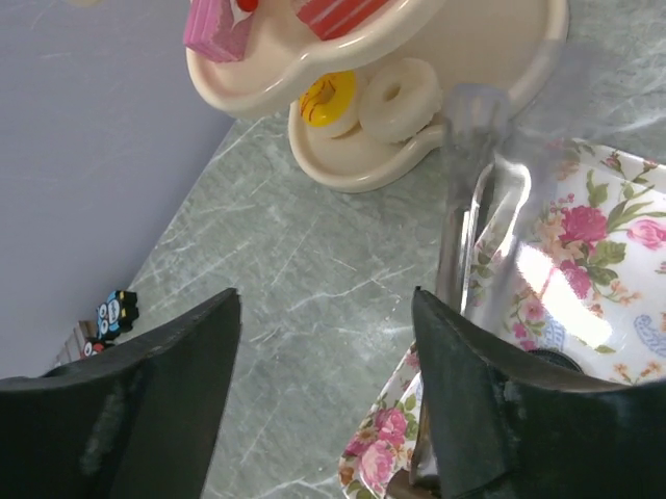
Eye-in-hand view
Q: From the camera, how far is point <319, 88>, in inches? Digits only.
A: 14.4
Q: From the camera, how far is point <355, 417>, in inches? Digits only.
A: 12.8
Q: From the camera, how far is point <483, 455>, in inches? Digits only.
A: 2.9
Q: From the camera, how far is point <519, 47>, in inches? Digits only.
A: 11.5
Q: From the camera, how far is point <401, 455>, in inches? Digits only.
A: 11.6
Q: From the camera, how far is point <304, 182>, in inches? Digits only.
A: 15.9
